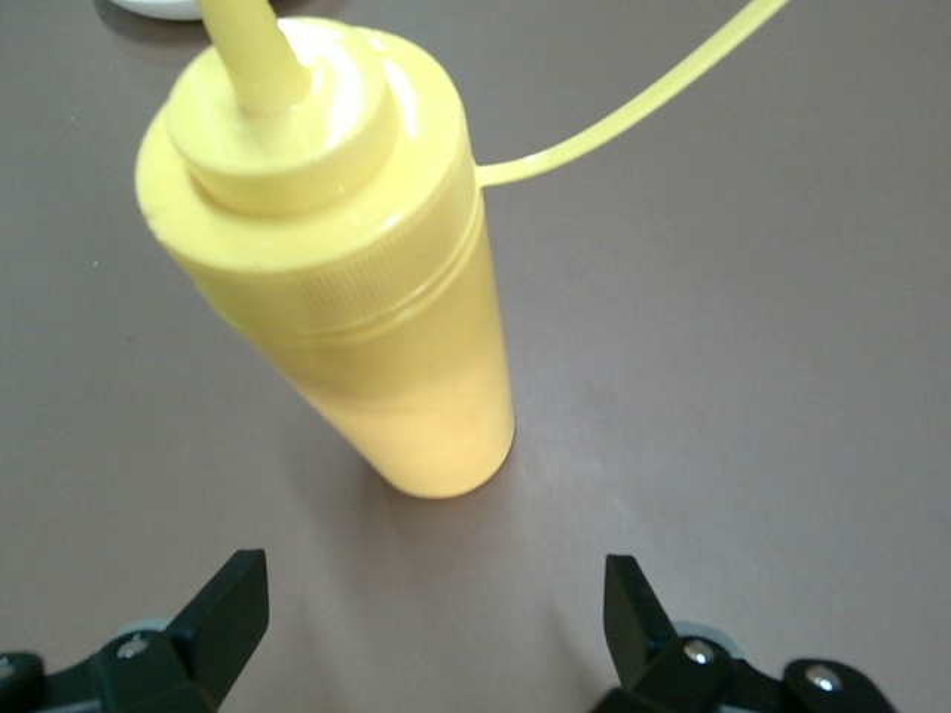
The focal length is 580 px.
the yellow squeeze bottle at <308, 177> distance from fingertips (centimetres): 11.7
